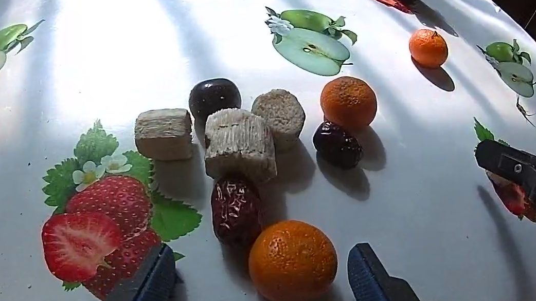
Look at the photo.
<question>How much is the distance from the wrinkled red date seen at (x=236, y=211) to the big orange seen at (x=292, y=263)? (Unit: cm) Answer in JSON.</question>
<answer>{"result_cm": 3.0}</answer>
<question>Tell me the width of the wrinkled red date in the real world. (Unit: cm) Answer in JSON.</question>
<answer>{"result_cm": 2.0}</answer>
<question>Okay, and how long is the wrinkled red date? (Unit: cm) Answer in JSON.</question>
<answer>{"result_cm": 3.0}</answer>
